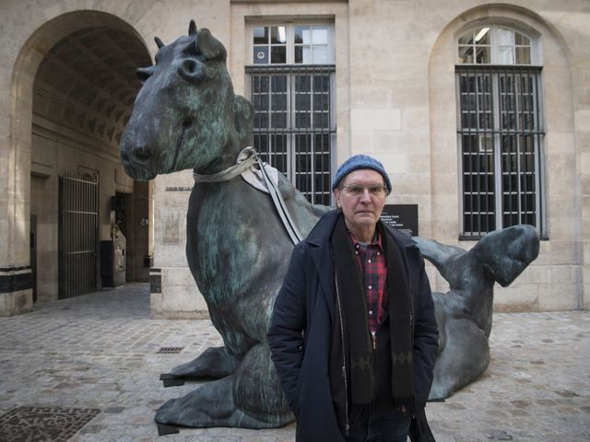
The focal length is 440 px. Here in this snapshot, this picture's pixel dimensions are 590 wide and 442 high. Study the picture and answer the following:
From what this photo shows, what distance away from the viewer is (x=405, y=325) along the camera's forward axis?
1.72m

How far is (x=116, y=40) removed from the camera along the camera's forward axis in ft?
35.7

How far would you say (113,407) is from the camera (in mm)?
3807

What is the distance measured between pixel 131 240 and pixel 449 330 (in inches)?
550

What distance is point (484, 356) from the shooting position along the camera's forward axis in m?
4.32

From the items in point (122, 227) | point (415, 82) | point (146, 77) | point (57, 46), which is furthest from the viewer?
point (122, 227)

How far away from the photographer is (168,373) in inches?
177

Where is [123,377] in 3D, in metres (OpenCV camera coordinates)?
(-1.83, 1.66, 4.72)

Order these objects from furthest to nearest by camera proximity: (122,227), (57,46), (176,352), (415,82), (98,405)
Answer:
(122,227) > (57,46) > (415,82) > (176,352) > (98,405)

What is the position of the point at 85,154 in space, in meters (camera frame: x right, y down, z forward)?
(-6.01, -1.92, 12.75)

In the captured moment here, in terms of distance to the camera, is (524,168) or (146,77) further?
(524,168)

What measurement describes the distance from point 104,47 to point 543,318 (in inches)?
454

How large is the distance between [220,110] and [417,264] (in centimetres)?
159

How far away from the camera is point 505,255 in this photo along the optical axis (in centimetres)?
398

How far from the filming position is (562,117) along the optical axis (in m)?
8.87

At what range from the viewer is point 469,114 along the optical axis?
911cm

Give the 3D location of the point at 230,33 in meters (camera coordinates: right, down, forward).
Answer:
(-1.28, -3.70, 8.73)

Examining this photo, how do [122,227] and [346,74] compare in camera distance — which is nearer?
[346,74]

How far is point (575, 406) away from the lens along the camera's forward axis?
373 centimetres

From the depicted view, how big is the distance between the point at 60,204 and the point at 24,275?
2.68 metres

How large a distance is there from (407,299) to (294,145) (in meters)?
7.54

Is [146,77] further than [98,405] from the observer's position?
No

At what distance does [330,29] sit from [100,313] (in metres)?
7.52
